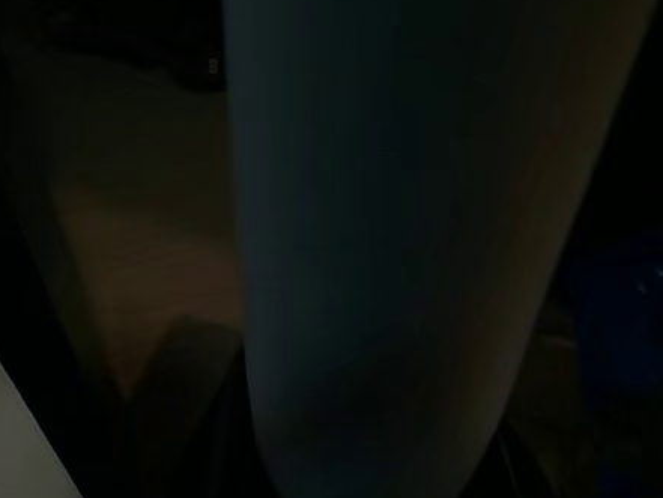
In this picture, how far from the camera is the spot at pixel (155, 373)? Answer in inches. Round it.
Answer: 32 in
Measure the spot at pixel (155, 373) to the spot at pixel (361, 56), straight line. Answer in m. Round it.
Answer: 0.82 m
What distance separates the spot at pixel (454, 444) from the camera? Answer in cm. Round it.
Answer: 6 cm
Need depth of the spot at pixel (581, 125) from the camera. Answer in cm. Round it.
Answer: 5 cm
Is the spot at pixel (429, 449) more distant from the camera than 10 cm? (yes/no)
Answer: No
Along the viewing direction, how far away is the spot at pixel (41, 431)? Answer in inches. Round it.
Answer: 13 in
